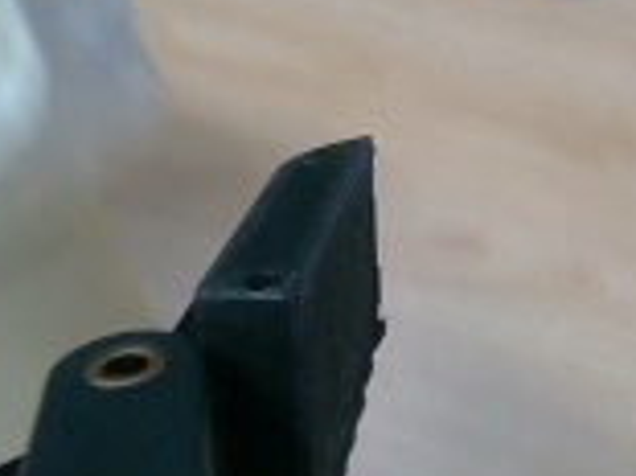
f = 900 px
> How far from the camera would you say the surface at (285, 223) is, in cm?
8.2cm
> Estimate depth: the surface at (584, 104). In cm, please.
32.0cm
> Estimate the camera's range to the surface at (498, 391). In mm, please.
258mm
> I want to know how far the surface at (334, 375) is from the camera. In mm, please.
83mm
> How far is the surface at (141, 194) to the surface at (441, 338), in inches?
4.8in
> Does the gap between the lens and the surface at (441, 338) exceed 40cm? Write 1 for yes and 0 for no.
0
